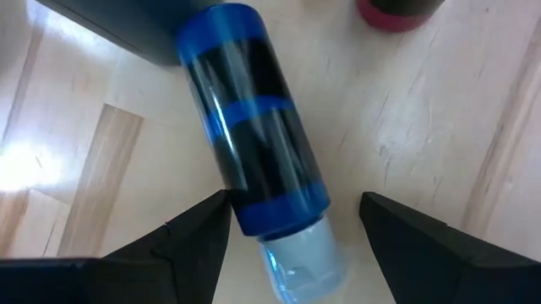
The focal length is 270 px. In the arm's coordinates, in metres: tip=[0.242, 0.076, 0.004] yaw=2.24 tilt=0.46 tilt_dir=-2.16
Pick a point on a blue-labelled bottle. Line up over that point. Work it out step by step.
Blue-labelled bottle: at (258, 140)
Where the gripper would land: (298, 202)
Offset right in the picture ≈ -0.010 m
Offset up in the picture ≈ 0.022 m
Picture right, in the arm's axes = (cos(yaw), sin(yaw)) = (cos(2.24), sin(2.24)) = (-0.620, 0.784)
Picture up, in the arm's axes = (-sin(yaw), cos(yaw)) = (-0.784, -0.620)
Move = offset right · picture right + offset up · picture up = -0.010 · (-0.620, 0.784) + 0.022 · (-0.784, -0.620) = (-0.011, -0.021) m
Target = tip + move = (0.242, 0.076) + (-0.011, -0.021) = (0.231, 0.055) m
Distance to move = √((-0.011)² + (-0.021)²) = 0.024 m
Already lined up (within 0.02 m)? 0.024 ≥ 0.02, so no
